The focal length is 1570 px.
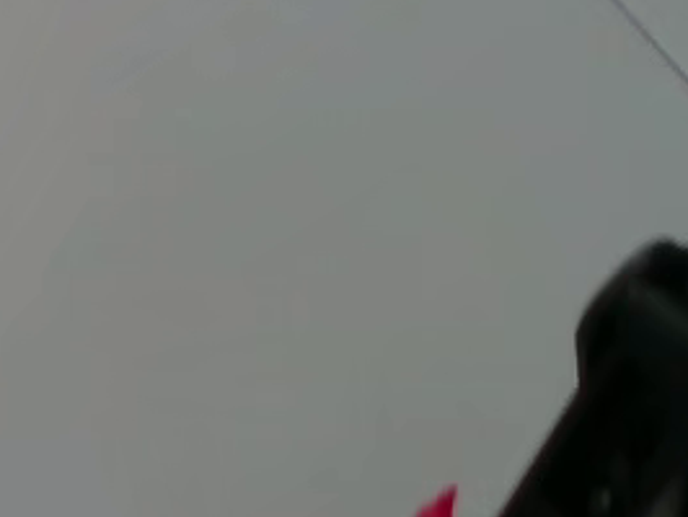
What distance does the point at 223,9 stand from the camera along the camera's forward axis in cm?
51.6

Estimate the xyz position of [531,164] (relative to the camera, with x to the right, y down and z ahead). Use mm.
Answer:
(64, -32, 555)

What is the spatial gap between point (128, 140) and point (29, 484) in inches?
4.51

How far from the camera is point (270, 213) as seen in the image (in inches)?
19.48

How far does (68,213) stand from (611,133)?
21.3cm

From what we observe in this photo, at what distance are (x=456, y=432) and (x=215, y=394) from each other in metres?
0.083

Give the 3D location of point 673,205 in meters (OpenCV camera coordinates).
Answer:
(0.117, -0.018, 0.579)

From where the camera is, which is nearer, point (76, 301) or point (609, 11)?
point (76, 301)

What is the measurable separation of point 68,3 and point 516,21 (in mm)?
169

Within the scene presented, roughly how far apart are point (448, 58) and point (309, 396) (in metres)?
0.143

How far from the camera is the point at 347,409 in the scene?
48.2cm

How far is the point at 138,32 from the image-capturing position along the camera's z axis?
497mm

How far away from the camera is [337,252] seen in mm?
502

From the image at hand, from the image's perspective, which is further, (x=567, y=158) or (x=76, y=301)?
(x=567, y=158)

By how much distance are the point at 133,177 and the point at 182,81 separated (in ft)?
0.131

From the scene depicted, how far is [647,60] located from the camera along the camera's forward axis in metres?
0.600

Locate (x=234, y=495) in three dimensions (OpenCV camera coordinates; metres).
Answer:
(-0.032, 0.069, 0.452)

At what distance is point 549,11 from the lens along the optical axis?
0.585 meters

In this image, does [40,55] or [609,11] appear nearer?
[40,55]

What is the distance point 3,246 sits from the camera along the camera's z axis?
44.7 cm

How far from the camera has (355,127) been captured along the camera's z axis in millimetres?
524
